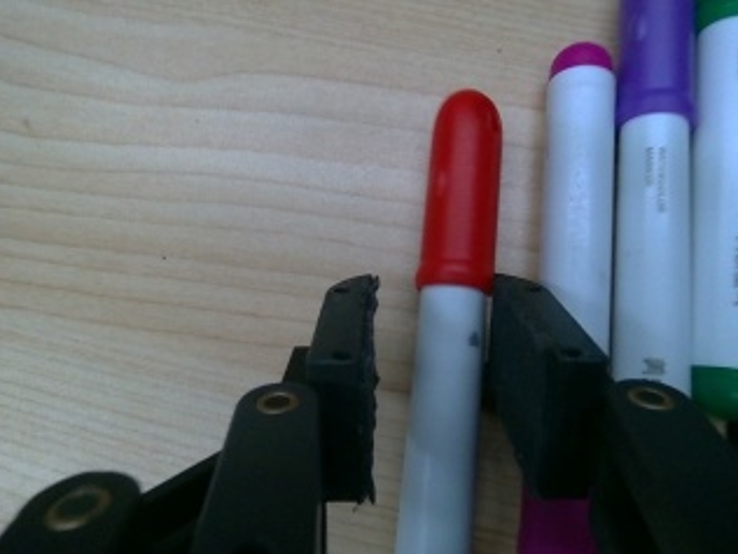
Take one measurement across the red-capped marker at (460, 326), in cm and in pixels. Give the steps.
Physical span ~ 1.1 cm
Edges: (419, 323), (484, 329)
Span in the image = sqrt((484 - 419)**2 + (329 - 323)**2) = 65 px
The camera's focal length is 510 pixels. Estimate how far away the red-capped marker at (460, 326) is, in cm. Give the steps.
Distance = focal length * physical span / span in the image = 510 * 1.1 / 65 = 8.6 cm
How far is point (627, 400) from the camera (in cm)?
6.6
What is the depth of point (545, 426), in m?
0.070
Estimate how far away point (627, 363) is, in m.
0.102
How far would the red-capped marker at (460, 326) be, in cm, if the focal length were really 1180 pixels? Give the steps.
Distance = focal length * physical span / span in the image = 1180 * 1.1 / 65 = 20.0 cm
